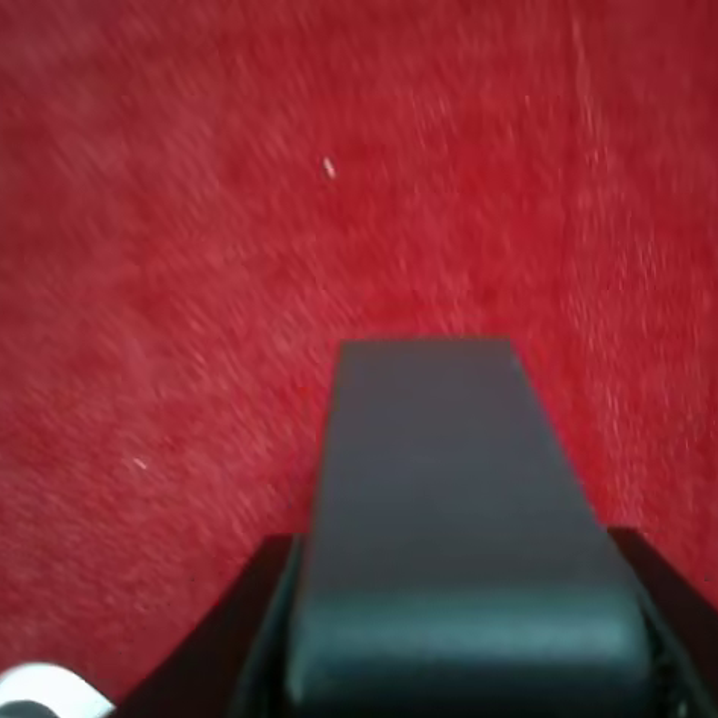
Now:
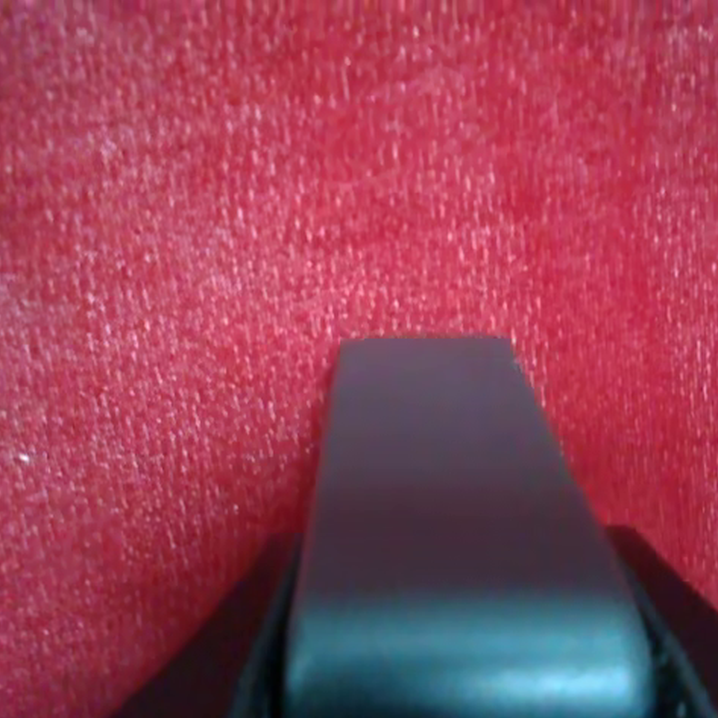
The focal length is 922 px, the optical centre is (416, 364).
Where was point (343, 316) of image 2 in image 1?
hidden
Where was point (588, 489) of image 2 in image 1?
hidden
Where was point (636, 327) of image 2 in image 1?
[565, 380]
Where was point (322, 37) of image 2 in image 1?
[355, 188]
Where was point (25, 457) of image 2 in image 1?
[141, 464]
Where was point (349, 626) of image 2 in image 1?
moved
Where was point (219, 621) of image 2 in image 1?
on the gripper
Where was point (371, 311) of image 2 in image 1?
hidden
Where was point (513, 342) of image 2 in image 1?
hidden
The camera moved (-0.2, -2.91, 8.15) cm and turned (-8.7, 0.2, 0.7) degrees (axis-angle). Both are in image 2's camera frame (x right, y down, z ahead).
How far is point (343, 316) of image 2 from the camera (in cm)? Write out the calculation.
In image 1: hidden, so can't triangulate
Estimated depth ~ 18.0 cm
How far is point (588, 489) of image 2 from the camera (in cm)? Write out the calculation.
In image 1: hidden, so can't triangulate
Estimated depth ~ 19.4 cm
